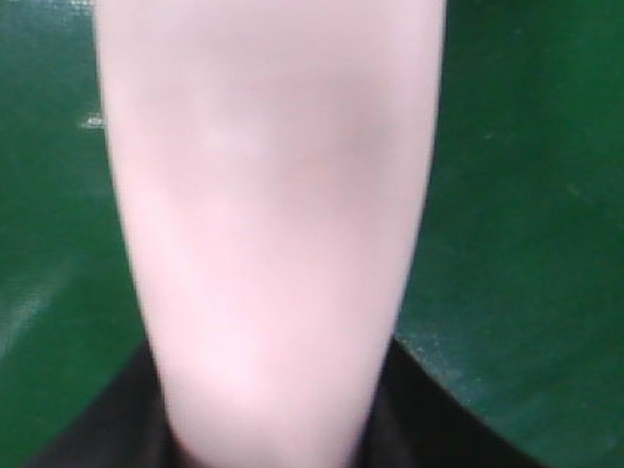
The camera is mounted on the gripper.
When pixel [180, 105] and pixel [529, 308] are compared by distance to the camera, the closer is pixel [180, 105].
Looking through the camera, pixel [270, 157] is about 8 cm away.
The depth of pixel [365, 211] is 9 cm.
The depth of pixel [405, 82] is 8 cm.
